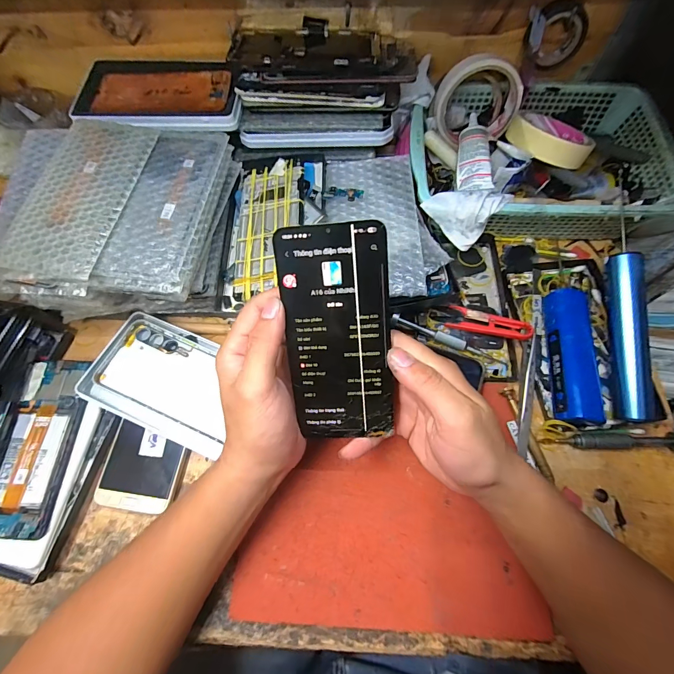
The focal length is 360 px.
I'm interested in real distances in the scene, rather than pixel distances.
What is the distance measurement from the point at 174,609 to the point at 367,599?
146 mm

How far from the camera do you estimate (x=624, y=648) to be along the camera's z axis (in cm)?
22.3

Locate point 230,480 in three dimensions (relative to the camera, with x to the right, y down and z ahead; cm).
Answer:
(-7.3, 9.9, 24.4)

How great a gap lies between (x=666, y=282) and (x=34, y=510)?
0.60 metres

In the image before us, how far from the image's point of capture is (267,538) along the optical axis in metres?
0.31

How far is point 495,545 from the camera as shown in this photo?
29.8cm

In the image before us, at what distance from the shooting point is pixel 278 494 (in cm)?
32.4

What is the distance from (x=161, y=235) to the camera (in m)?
0.31

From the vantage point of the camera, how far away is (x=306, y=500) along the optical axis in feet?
1.05

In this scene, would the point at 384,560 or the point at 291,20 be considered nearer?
the point at 384,560

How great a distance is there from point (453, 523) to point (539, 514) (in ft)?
0.30

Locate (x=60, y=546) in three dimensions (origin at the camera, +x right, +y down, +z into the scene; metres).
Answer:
(-0.240, 0.182, 0.309)

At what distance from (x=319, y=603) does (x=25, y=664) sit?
19.6cm

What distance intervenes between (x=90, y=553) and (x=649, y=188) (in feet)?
2.15

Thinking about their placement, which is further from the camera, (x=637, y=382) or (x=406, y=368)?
(x=637, y=382)

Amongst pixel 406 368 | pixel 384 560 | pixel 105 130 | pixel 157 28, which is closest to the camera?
pixel 406 368

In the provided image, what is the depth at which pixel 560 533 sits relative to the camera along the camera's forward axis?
23.4 centimetres

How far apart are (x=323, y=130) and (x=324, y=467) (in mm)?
356

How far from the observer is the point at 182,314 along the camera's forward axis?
1.296ft

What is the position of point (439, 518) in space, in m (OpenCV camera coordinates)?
(0.090, 0.158, 0.311)

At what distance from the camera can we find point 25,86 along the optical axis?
0.44 metres

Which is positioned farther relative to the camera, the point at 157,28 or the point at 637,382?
the point at 157,28

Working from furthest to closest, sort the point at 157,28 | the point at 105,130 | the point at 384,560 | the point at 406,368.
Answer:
the point at 157,28, the point at 105,130, the point at 384,560, the point at 406,368
